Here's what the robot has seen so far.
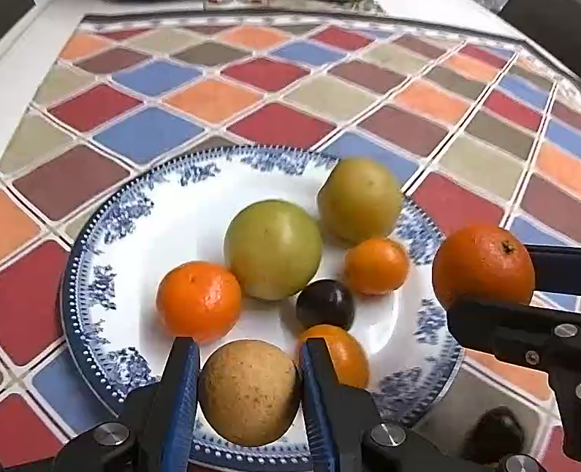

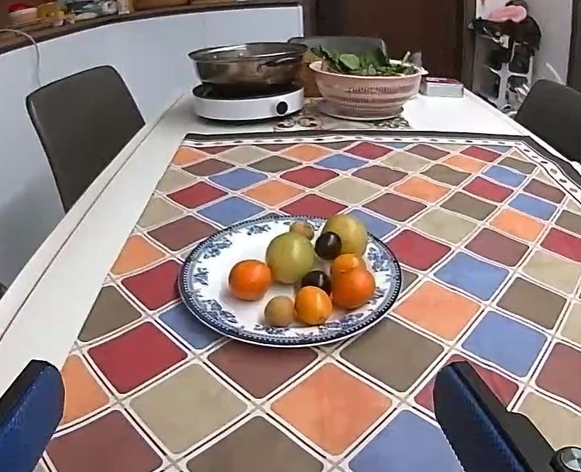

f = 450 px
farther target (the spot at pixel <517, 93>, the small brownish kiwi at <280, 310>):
The spot at pixel <517, 93>
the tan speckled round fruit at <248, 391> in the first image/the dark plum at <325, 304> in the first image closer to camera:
The tan speckled round fruit
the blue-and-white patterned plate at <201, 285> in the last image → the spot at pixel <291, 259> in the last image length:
9 cm
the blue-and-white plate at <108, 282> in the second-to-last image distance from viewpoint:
22 cm
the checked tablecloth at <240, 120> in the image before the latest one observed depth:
36 cm
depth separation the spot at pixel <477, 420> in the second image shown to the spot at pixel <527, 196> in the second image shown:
53 cm
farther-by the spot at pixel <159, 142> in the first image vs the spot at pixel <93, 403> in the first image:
15 cm
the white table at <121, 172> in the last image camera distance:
72 cm
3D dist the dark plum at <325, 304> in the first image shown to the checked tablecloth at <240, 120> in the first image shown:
21 cm
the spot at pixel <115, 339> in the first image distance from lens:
20 cm
